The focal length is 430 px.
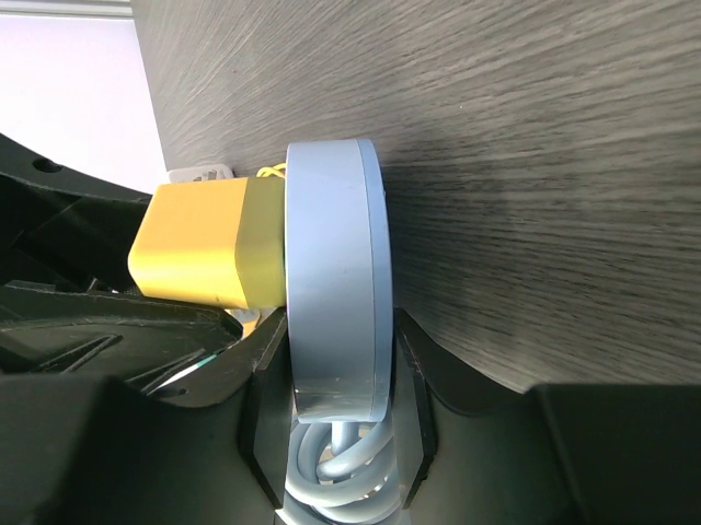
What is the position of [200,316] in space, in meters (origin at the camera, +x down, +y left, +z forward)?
(0.017, 0.046, 0.131)

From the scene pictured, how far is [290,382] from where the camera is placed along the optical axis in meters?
0.122

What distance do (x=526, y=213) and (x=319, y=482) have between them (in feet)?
0.384

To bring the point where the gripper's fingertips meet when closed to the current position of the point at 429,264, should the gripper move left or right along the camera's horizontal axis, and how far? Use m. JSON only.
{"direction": "right", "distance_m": 0.032}

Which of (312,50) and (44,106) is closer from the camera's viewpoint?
(312,50)

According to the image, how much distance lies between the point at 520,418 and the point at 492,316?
0.333 ft

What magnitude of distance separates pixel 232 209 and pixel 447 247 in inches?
2.92

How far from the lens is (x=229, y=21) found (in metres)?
0.301

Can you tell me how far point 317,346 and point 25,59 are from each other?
848 millimetres

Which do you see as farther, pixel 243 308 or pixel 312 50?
pixel 312 50

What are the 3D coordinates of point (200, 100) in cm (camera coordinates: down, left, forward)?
(-16.1, 15.0, 42.3)

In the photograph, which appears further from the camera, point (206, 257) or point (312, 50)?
point (312, 50)

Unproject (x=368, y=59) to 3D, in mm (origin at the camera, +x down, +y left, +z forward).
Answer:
(-80, -6, 168)

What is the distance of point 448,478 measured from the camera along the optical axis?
0.219 ft

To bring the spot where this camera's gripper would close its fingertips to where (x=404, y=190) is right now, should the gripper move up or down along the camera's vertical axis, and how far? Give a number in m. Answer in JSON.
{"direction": "up", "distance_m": 0.046}

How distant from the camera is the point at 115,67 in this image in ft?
2.449

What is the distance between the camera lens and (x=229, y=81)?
1.086ft

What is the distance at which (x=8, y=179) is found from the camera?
149mm

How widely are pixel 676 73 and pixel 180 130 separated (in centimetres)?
57.6

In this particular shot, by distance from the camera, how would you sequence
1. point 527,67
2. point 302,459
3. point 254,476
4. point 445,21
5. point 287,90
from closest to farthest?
point 254,476 → point 527,67 → point 445,21 → point 302,459 → point 287,90

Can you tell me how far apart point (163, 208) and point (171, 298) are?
2.9cm

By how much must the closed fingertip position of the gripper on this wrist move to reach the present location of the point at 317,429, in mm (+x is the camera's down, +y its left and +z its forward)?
(45, 10, 12)

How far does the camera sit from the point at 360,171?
12.2 centimetres

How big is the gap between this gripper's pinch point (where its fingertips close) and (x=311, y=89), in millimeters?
125

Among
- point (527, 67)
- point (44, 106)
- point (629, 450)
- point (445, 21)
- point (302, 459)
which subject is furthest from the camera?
point (44, 106)

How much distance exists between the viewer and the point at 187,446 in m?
0.052

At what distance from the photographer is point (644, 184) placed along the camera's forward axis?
91 millimetres
